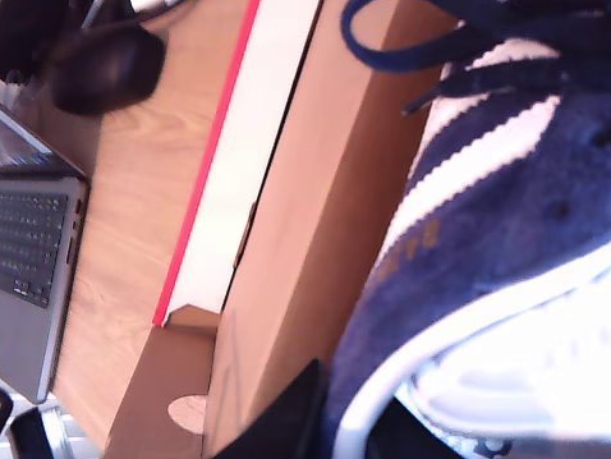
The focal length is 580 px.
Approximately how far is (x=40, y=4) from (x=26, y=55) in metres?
0.067

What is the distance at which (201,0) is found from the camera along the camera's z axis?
20.08 inches

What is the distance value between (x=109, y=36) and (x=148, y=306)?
0.241m

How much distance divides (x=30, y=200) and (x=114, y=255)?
20.5cm

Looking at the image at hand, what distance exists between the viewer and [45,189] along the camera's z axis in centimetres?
65.8

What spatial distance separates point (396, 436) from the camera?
0.303 feet

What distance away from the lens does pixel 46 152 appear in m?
0.594

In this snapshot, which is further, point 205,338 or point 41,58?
point 41,58

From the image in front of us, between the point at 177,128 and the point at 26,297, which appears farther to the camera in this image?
the point at 26,297

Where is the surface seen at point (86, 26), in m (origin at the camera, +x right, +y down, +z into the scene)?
(-0.222, -0.206, 0.610)

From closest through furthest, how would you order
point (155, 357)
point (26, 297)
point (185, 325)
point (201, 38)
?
1. point (155, 357)
2. point (185, 325)
3. point (201, 38)
4. point (26, 297)

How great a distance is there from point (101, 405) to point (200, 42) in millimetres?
324

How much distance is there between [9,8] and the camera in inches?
27.70

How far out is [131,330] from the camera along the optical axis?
0.498 m

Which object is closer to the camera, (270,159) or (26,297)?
(270,159)

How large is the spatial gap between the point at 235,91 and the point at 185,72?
0.157 metres

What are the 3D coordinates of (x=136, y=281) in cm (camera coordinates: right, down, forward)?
(-14.6, 4.6, 50.8)

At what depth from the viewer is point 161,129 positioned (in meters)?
0.522

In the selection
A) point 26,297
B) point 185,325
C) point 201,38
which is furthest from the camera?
point 26,297

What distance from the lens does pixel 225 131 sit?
0.375 m

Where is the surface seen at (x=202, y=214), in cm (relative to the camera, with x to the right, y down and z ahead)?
(-6.7, -1.0, 38.3)

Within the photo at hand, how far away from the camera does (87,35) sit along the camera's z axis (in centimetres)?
55.1

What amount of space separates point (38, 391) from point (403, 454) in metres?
0.585
